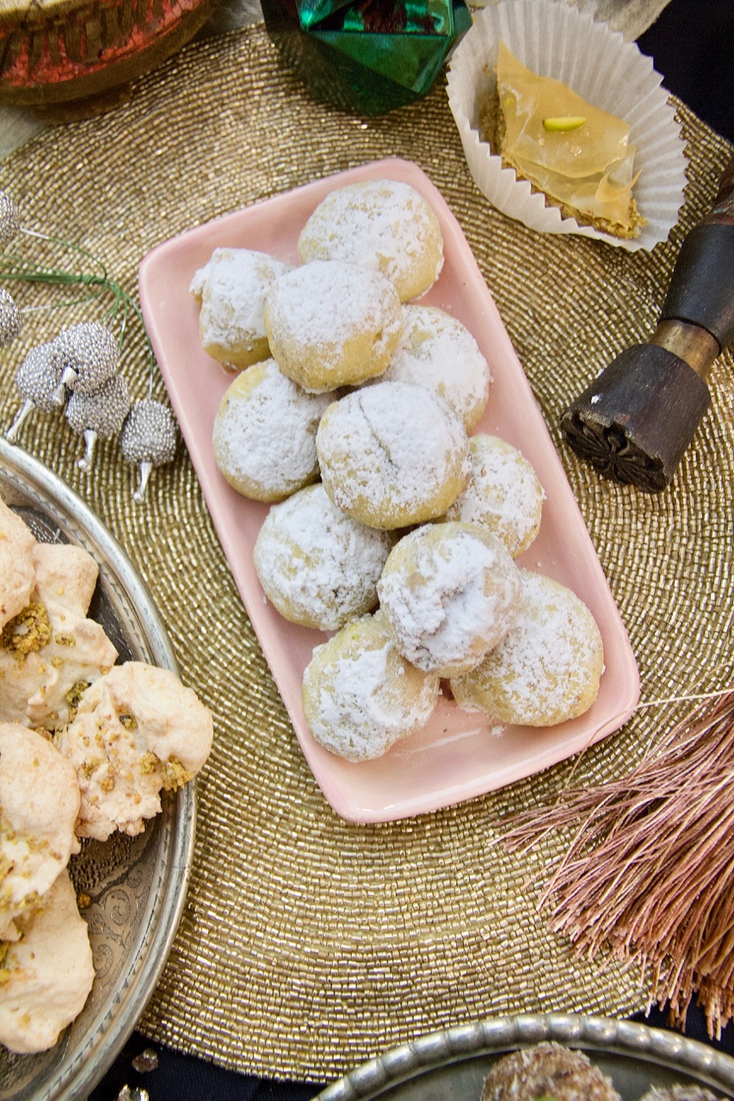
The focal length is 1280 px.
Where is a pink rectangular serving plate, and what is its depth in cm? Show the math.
Location: (234, 516)
Edges: (250, 208), (509, 781)
Apparent span = √((509 - 250)² + (781 - 208)²) = 629 px
Physical span ≈ 21.1 cm
Distance from the camera = focal length · physical span / apparent span = 1280 · 21.1 / 629 = 42.9 cm
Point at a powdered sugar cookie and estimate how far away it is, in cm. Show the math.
Location: (392, 455)
Edges: (317, 433), (468, 475)
Apparent span = √((468 - 317)² + (475 - 433)²) = 157 px
Physical span ≈ 4.7 cm
Distance from the camera = focal length · physical span / apparent span = 1280 · 4.7 / 157 = 38.3 cm
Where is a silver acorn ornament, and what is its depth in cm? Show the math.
Location: (148, 439)
Edges: (141, 500), (152, 399)
Apparent span = √((152 - 141)² + (500 - 399)²) = 102 px
Physical span ≈ 3.4 cm
Distance from the camera = focal length · physical span / apparent span = 1280 · 3.4 / 102 = 42.7 cm
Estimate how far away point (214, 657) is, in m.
0.437
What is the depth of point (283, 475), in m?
0.410
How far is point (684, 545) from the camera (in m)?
0.446
